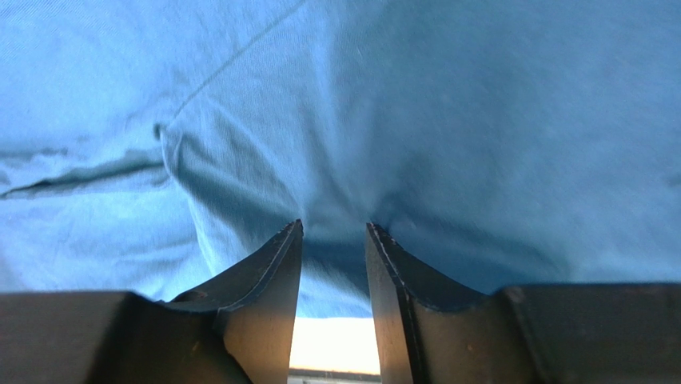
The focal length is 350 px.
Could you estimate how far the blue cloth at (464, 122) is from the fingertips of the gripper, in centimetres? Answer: Approx. 6.9 centimetres
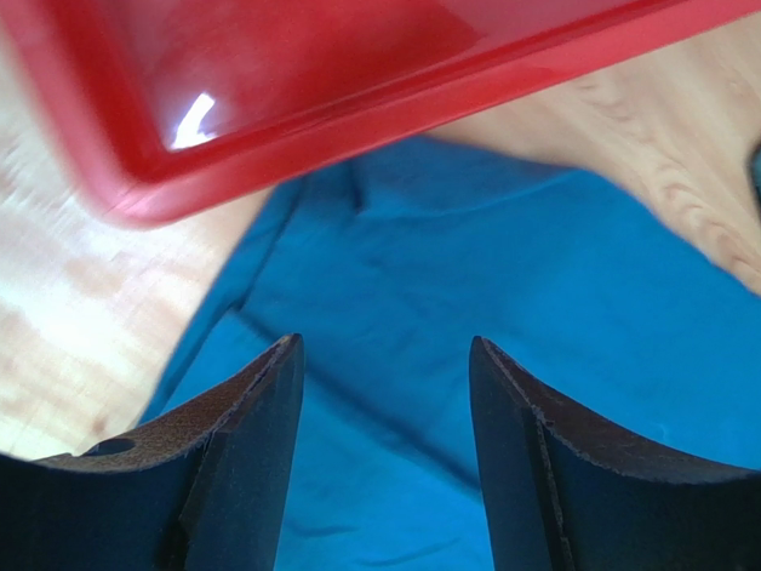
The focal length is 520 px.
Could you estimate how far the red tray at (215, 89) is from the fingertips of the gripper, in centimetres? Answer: Approx. 14.9 centimetres
